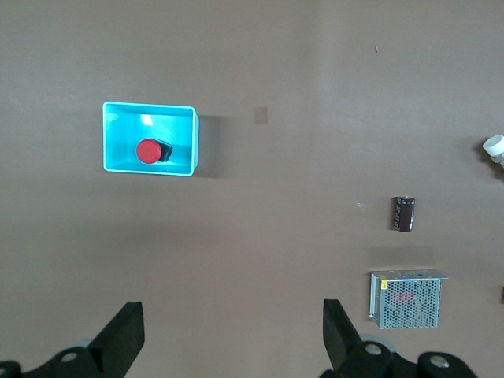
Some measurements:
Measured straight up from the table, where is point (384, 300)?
roughly 3.6 centimeters

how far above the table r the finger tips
roughly 40.3 centimeters

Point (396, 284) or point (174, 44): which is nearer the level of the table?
point (174, 44)

